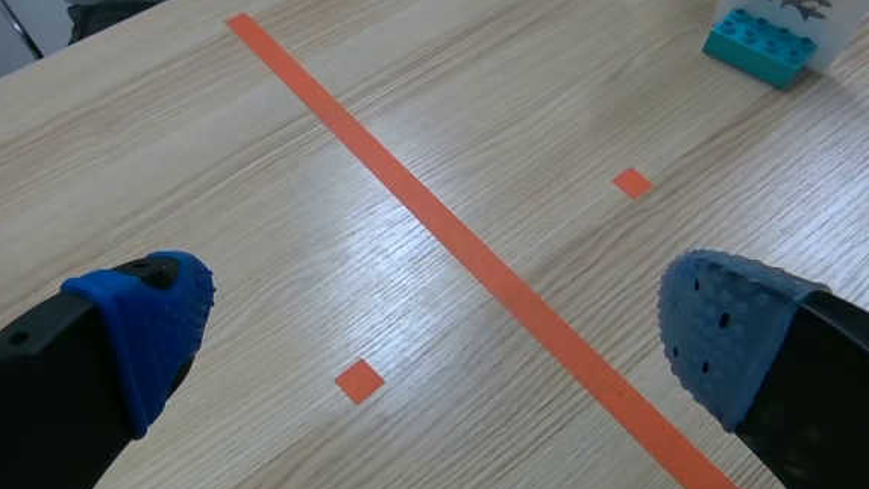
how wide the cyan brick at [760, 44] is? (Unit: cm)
4 cm

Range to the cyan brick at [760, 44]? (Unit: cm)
42 cm

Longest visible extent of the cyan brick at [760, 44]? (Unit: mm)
67 mm

